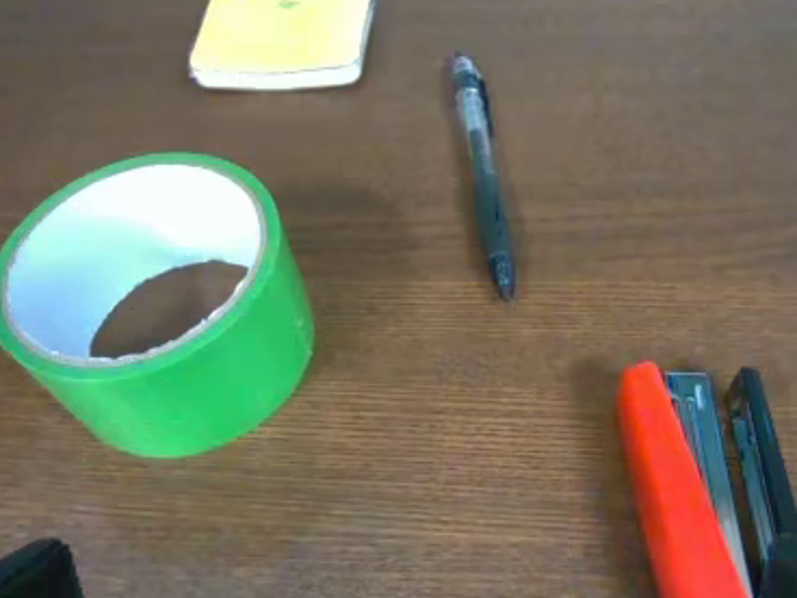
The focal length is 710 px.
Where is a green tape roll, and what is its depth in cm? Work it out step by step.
Location: (165, 213)
Edge pixels: (98, 171), (199, 450)
Size in pixels = √((199 - 98)² + (450 - 171)²) = 297 px
Actual size ≈ 9.7 cm
Depth = focal length × actual size / size in pixels = 710 × 9.7 / 297 = 23.2 cm
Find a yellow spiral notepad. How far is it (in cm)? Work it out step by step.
Location: (286, 22)
Edge pixels: (200, 29), (369, 29)
Size in pixels = 369 - 200 = 169 px
Actual size ≈ 8.6 cm
Depth = focal length × actual size / size in pixels = 710 × 8.6 / 169 = 36.1 cm
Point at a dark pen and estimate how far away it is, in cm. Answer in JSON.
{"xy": [468, 87], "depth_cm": 31.3}
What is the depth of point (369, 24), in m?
0.344
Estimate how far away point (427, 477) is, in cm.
21.7
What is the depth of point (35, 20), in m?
0.388
